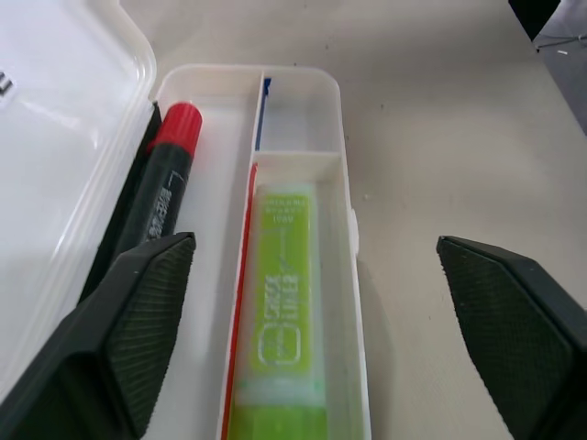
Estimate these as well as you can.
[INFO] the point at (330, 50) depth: 0.22 metres
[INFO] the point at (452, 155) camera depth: 0.17 metres
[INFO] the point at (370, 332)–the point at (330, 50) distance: 0.17 metres
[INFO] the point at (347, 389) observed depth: 0.11 metres
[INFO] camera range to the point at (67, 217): 0.12 metres
